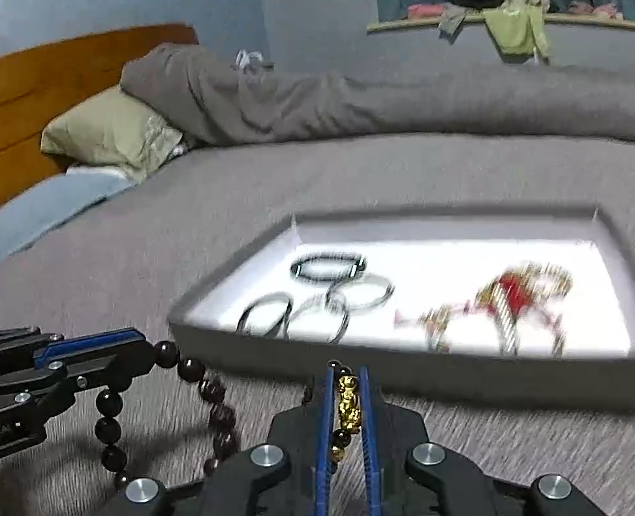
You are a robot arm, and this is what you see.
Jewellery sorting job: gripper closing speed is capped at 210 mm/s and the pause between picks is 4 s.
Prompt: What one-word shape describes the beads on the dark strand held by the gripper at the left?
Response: Round

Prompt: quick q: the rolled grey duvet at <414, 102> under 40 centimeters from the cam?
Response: No.

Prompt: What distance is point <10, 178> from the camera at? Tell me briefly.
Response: 96.4 centimeters, roughly.

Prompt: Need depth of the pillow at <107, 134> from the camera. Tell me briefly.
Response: I'd estimate 101.1 centimeters.

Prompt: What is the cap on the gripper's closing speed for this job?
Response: 210 mm/s

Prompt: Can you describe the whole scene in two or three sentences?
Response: Black grippers with blue-lined jaws are holding a dark beaded strand with a gold-coloured charm above a grey bed. On the bed is a shallow grey tray with a white interior, holding dark and silvery rings or bracelets and some gold and red jewellery. Behind it are a bundled grey cover, a pale green pillow and a brown headboard.

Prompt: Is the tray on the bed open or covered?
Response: Open, with no lid on

